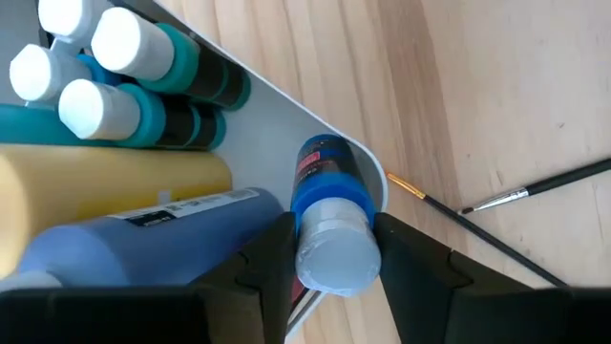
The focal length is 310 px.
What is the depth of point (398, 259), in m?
0.082
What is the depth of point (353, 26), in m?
0.201
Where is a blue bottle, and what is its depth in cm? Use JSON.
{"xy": [156, 245], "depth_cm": 10.8}
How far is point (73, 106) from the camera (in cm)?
13.4
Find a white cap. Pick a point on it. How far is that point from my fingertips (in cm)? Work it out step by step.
Where the fingertips would meet: at (336, 229), depth ≈ 11.0 cm
White cap: at (338, 263), depth ≈ 9.1 cm
Ahead = object depth - fingertip depth = 9.1 - 11.0 = -1.9 cm
Right of the fingertips ≈ -0.1 cm
Down from the fingertips ≈ 0.7 cm
Distance = √(ahead² + right² + down²) = √((-1.9)² + (-0.1)² + 0.7²) = 2.0 cm
